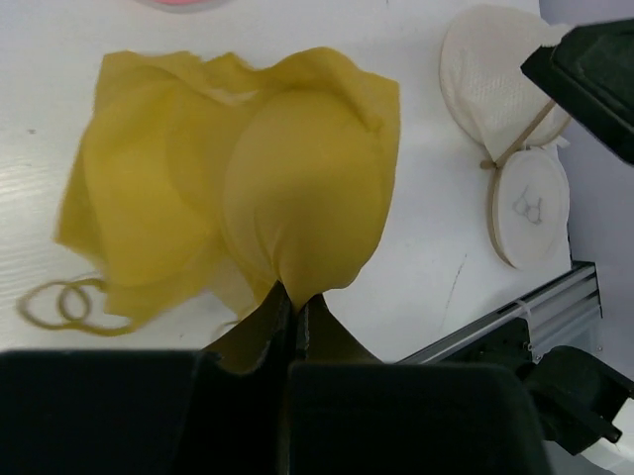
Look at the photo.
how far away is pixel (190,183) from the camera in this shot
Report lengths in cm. Looks like 27.8 cm.
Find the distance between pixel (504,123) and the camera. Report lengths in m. Pixel (504,123) sits about 0.403 m away.
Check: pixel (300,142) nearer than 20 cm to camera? yes
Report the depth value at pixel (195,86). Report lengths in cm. The depth is 28.8 cm.
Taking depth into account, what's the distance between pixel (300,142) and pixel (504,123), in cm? That's roughly 35.5 cm.
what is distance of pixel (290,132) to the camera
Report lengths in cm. It's about 13.2 cm away.
